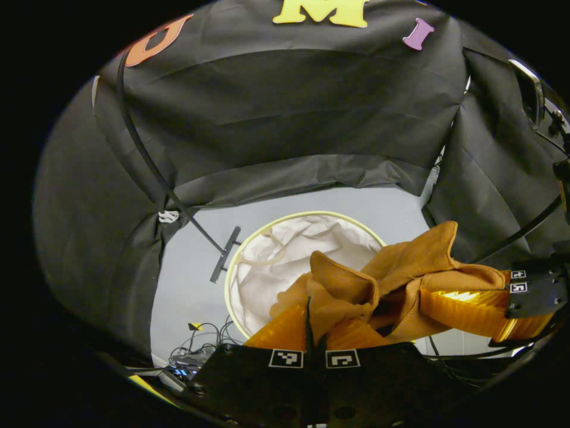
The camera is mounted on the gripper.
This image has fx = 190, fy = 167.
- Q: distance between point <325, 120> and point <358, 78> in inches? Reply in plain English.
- ~10.0 inches
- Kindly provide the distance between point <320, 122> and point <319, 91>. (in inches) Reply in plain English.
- Around 6.3 inches.
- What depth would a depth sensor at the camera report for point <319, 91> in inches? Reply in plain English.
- Depth: 22.0 inches.
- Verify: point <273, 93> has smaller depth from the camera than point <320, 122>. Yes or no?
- Yes
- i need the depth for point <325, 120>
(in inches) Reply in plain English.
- The camera is 26.9 inches from point <325, 120>.
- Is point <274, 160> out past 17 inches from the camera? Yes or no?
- Yes
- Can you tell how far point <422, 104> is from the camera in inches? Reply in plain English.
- About 20.9 inches.
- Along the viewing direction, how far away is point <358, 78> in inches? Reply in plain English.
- Depth: 19.2 inches.
